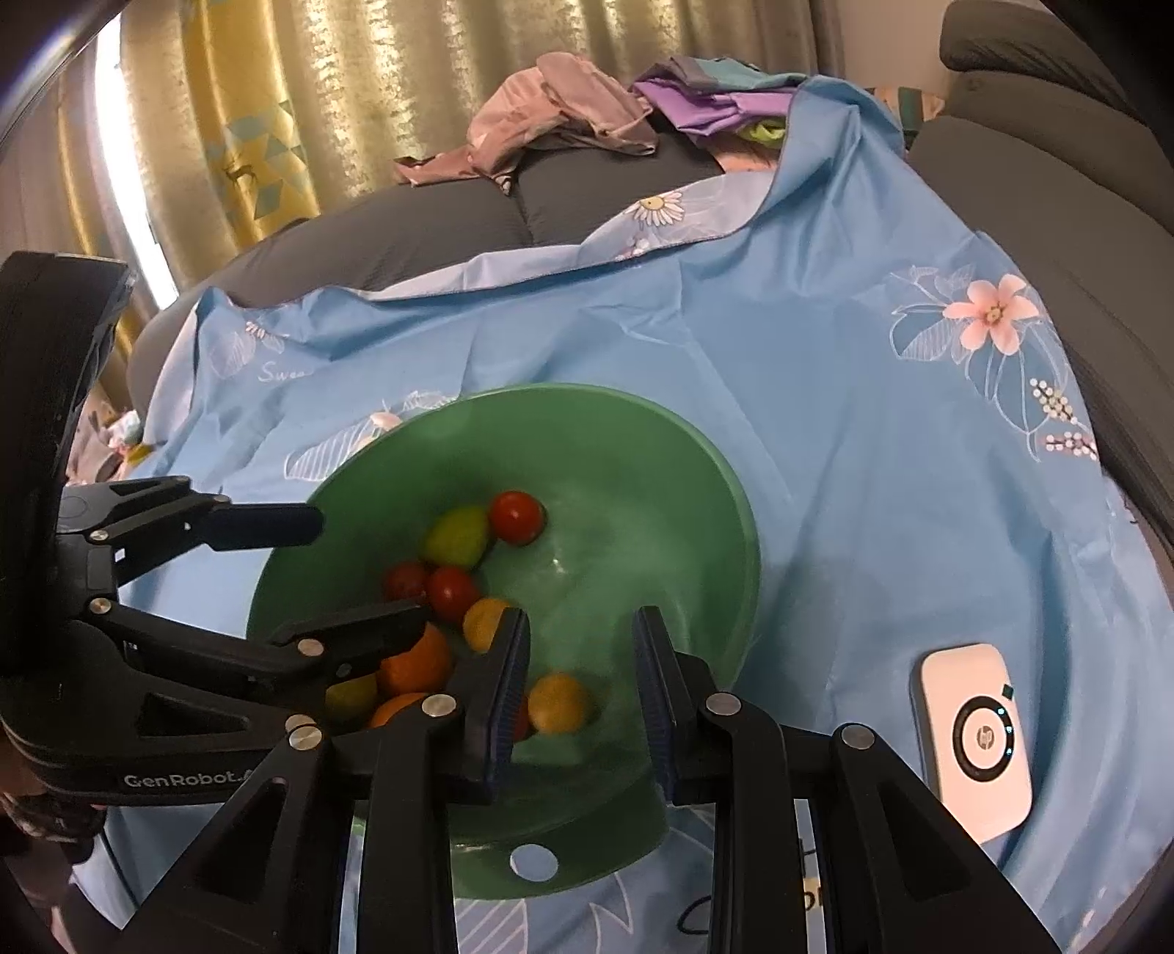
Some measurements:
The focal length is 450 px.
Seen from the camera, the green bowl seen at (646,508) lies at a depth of 21.5 cm.
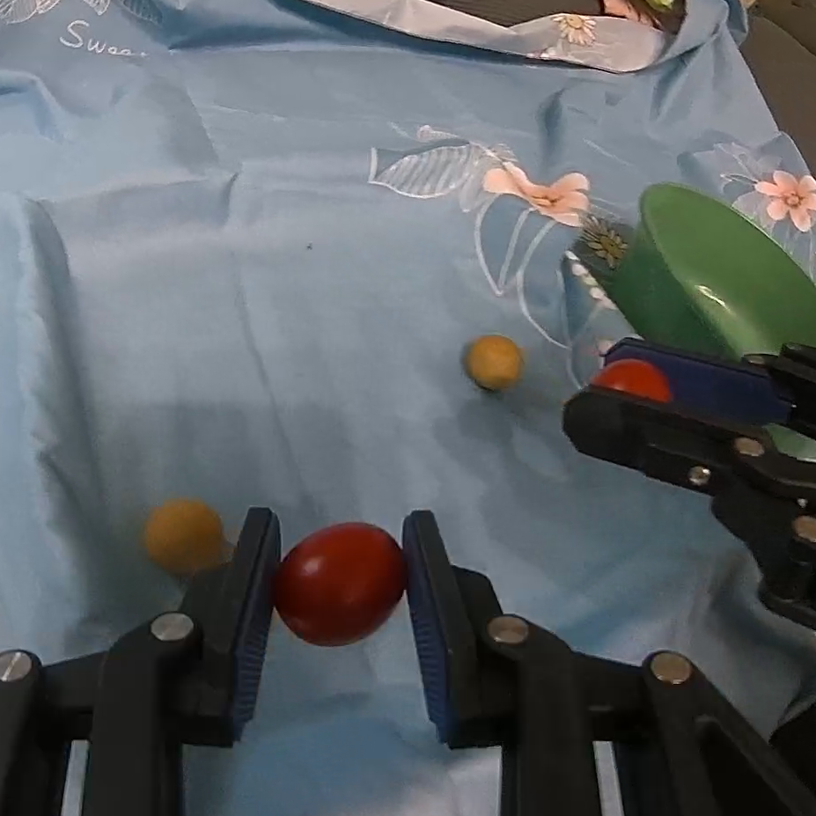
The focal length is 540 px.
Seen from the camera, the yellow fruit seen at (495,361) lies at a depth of 23.9 cm.
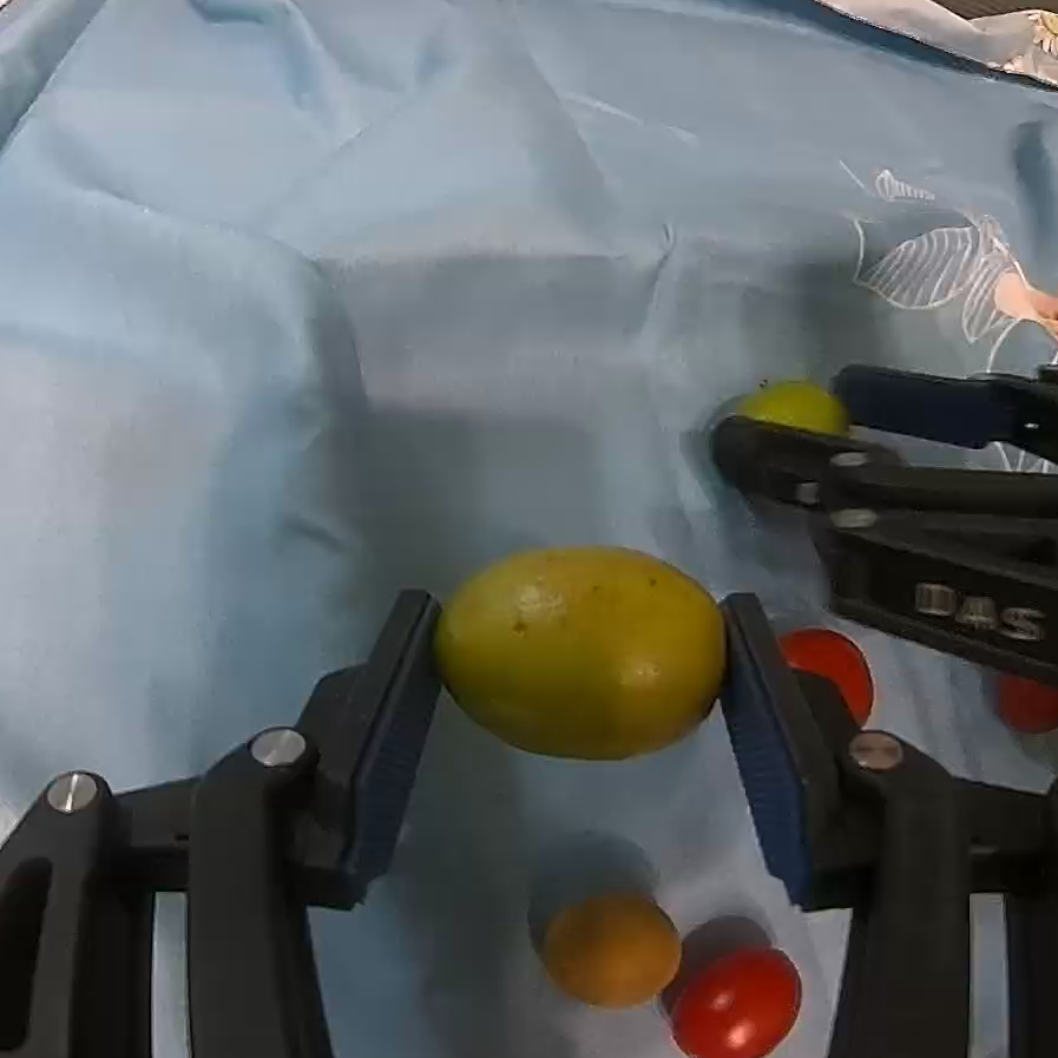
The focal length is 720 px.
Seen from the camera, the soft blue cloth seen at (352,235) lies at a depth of 17.5 cm.
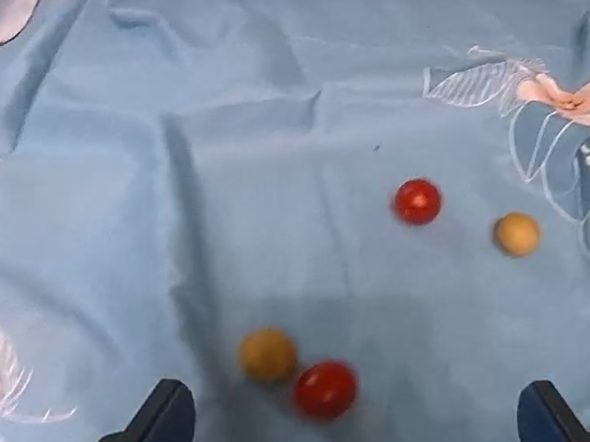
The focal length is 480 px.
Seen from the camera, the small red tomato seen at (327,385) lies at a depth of 20.2 cm.
